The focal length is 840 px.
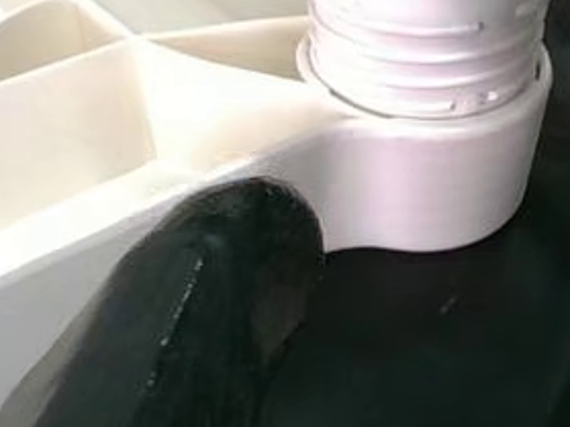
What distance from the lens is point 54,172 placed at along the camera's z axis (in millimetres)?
155

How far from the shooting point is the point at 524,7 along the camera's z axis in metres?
0.129

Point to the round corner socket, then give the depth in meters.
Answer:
(434, 164), 0.148 meters

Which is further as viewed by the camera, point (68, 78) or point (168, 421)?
point (68, 78)

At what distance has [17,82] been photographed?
142mm

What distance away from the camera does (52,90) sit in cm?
14.6

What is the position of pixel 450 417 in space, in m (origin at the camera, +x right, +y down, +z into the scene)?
(0.029, 0.035, 0.142)

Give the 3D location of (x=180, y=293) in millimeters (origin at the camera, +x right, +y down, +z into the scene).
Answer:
(-8, 6, 72)

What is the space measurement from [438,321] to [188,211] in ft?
0.264

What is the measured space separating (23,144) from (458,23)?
0.250ft

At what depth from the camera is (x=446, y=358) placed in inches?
5.93

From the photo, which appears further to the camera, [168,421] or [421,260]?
[421,260]

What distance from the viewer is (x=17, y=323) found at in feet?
0.408

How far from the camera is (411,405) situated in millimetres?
145

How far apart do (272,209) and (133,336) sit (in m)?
0.029

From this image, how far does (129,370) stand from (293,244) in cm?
3.2

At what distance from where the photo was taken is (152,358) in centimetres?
6.5
